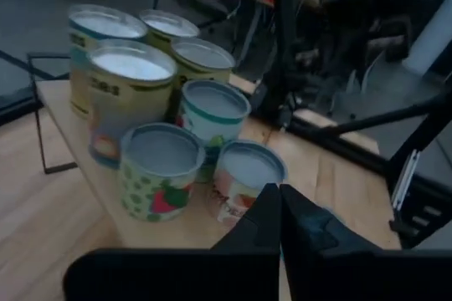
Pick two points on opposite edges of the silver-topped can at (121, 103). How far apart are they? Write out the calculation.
True span ≈ 6.0 cm
Endpoints: (90, 103), (167, 103)
Apparent span = 167 - 90 = 77 px
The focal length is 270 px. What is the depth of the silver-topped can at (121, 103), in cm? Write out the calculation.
Distance from the camera = focal length × true span / apparent span = 270 × 6.0 / 77 = 21.0 cm
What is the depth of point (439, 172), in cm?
281.6
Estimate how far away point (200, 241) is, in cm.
23.2
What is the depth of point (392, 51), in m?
0.390
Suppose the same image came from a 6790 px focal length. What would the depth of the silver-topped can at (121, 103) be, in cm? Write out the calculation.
Distance from the camera = focal length × true span / apparent span = 6790 × 6.0 / 77 = 529.1 cm
